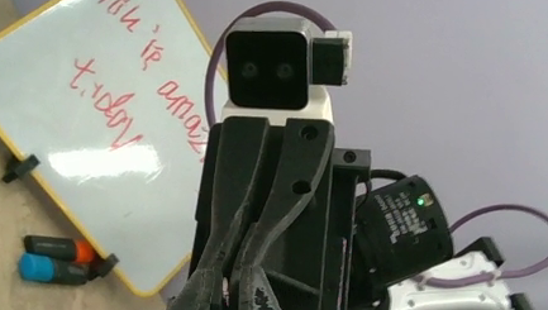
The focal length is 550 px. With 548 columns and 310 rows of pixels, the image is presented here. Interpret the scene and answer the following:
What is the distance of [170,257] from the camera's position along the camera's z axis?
69.3 centimetres

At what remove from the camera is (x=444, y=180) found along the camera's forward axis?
2.673ft

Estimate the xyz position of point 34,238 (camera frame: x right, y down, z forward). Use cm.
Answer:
(-25.1, 8.8, 55.9)

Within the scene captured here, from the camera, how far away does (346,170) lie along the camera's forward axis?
257 millimetres

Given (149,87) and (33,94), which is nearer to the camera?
(33,94)

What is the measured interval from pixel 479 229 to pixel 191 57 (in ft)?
1.61

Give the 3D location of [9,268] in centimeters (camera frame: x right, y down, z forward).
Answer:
(-25.8, 11.1, 51.6)

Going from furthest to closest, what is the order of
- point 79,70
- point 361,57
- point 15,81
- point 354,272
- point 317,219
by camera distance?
point 361,57 → point 79,70 → point 15,81 → point 354,272 → point 317,219

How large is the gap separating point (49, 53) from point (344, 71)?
17.07 inches

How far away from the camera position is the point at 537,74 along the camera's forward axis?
787 millimetres

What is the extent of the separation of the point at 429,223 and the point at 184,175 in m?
0.45

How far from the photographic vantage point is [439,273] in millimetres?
452

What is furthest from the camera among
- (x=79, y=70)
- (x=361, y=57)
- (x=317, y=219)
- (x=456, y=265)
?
(x=361, y=57)

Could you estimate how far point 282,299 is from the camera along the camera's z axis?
0.21 m

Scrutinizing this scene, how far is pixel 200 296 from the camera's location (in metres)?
0.11

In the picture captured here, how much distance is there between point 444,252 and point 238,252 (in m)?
0.18

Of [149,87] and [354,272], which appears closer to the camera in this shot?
[354,272]

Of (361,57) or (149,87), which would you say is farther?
(361,57)

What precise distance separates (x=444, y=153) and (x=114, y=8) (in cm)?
50.0

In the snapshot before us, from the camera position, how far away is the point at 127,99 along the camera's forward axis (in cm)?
65.7

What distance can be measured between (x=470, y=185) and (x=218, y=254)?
0.70 m

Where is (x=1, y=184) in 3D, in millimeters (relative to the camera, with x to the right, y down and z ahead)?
(-290, 31, 569)

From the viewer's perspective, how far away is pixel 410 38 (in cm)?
80.0
